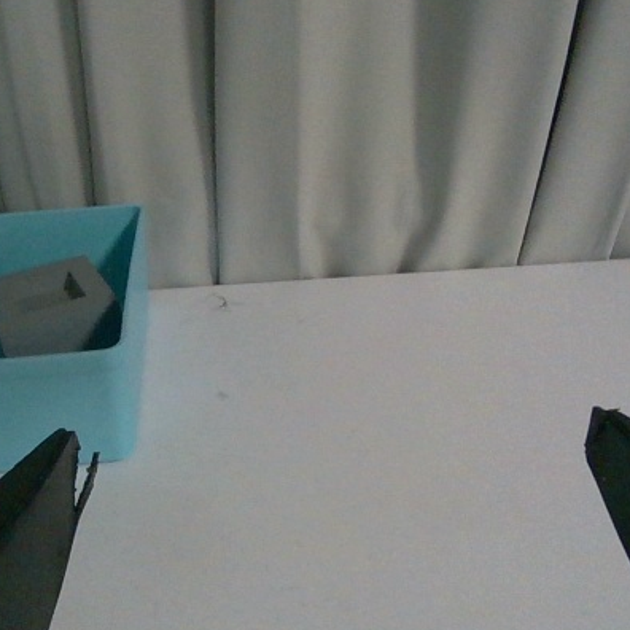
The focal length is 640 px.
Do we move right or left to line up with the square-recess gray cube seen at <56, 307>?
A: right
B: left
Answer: B
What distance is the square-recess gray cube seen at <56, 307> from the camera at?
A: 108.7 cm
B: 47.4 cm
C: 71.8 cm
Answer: B
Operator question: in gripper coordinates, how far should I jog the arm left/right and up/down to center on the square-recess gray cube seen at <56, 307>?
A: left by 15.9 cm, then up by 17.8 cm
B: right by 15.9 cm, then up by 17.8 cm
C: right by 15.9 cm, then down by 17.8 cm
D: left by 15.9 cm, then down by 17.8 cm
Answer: D
